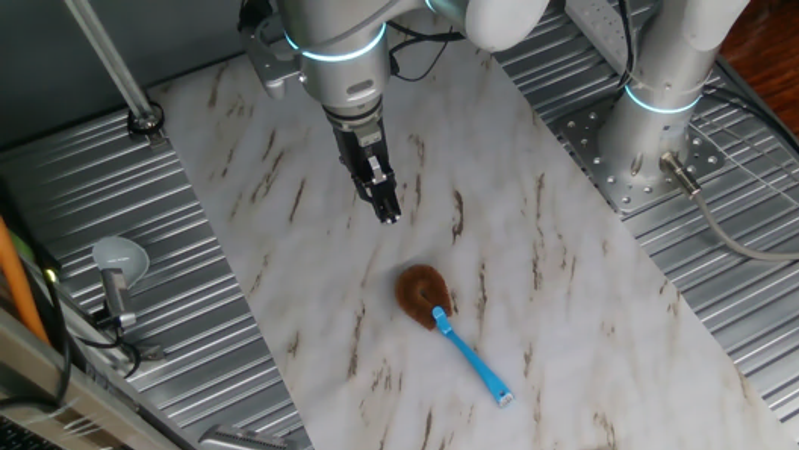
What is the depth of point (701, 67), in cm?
100.7
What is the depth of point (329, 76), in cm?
70.2
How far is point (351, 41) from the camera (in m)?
0.668
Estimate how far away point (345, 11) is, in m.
0.635
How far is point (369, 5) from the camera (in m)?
0.651
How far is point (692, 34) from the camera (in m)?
0.939
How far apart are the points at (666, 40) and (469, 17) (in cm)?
45.0
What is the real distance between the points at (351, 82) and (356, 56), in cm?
2.8
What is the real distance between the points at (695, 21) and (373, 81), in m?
0.451
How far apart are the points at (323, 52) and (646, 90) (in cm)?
56.2
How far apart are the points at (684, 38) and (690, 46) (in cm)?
1.7
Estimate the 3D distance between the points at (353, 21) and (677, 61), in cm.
52.6
